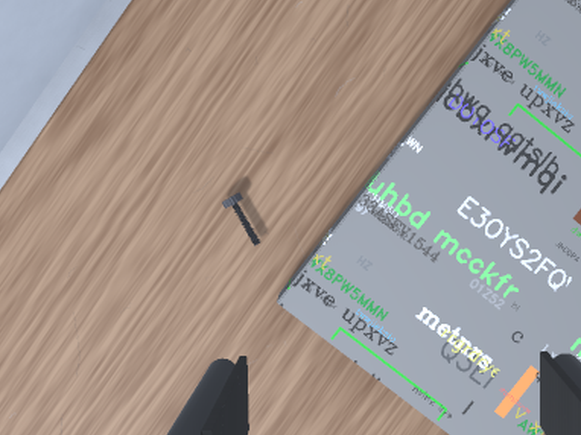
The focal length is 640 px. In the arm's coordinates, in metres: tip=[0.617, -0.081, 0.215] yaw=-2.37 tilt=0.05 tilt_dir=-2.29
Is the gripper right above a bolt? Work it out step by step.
Bolt: pixel (241, 215)
Where the gripper would land: (350, 230)
Offset right in the image ≈ -0.064 m
Offset up in the image ≈ 0.008 m
Image right, in the arm's axes = (cos(yaw), sin(yaw)) = (cos(-2.37), sin(-2.37)) = (-0.717, -0.697)
Image up, in the arm's axes = (-sin(yaw), cos(yaw)) = (0.697, -0.717)
Move = offset right * image right + offset up * image up = -0.064 * (-0.717, -0.697) + 0.008 * (0.697, -0.717) = (0.051, 0.039) m
Target = tip + move = (0.617, -0.081) + (0.051, 0.039) = (0.668, -0.042) m
Length of the move = sqrt(0.051^2 + 0.039^2) = 0.064 m
Lined up (within 0.02 m)? 0.064 >= 0.02, so no
